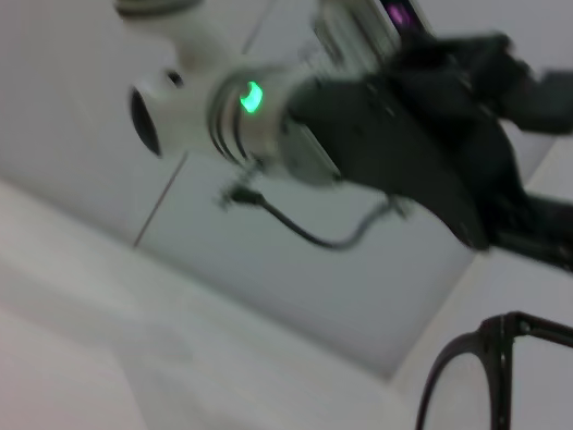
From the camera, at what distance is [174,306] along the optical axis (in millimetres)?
610

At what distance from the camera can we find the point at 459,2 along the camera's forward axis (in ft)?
2.342

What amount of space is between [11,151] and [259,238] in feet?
0.948

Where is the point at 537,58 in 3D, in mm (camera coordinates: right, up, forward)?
(280, 175, 751)

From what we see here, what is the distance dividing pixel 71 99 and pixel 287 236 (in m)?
0.285

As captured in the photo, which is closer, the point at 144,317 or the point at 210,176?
the point at 144,317

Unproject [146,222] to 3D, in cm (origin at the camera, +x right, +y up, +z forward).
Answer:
(-15.8, -0.9, 74.2)

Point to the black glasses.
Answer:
[464,401]

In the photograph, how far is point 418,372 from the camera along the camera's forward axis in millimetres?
822

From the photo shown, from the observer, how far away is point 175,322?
0.585 m

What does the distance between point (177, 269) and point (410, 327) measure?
1.066 feet

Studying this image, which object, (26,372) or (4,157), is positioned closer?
(26,372)

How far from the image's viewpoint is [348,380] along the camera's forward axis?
2.316 feet

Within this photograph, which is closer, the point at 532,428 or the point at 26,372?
the point at 26,372

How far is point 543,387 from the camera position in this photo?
647 millimetres

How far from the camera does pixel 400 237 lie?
807 mm

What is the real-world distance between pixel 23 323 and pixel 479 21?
0.554m

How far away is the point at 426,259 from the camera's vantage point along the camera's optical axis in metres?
0.823
